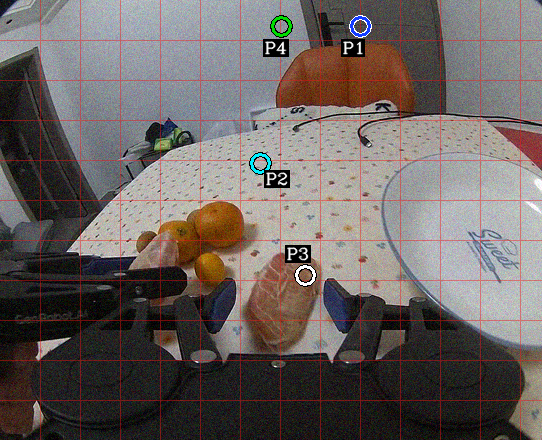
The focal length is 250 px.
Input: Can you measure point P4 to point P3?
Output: About 1646mm.
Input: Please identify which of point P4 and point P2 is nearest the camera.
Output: Point P2.
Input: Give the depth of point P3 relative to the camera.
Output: About 166mm.
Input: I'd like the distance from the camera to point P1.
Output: About 1118mm.
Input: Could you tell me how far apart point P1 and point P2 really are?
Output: About 1443mm.
